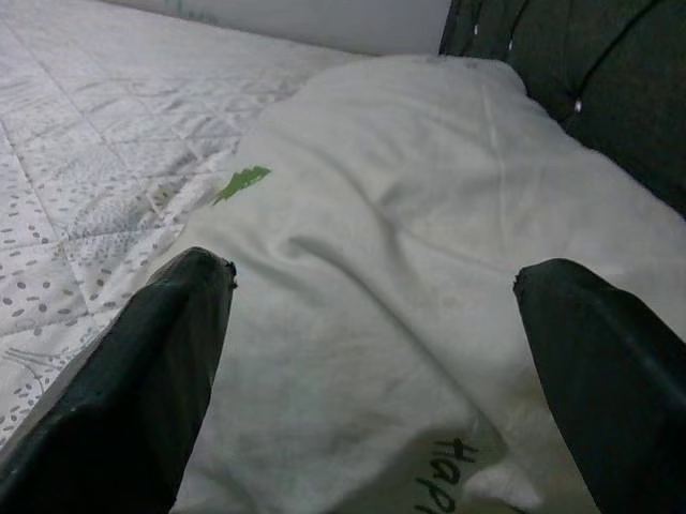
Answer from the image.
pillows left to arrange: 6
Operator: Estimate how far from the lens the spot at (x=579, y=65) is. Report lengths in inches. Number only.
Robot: 16.3
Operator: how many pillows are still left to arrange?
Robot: 6 pillows
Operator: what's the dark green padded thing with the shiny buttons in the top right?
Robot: It looks like a tufted, upholstered headboard.
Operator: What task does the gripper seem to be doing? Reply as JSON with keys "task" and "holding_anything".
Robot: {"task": "possibly reaching for or arranging a pillow on a bed", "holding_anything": false}
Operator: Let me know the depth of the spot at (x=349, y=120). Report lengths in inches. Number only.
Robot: 11.9
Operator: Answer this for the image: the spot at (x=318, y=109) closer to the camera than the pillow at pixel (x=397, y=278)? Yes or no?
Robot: no
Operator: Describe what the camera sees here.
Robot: Two dark gripper fingers are open over a pale, wrinkled pillow with green printed details, lying on a quilted, speckled white bed surface beside a dark buttoned headboard.
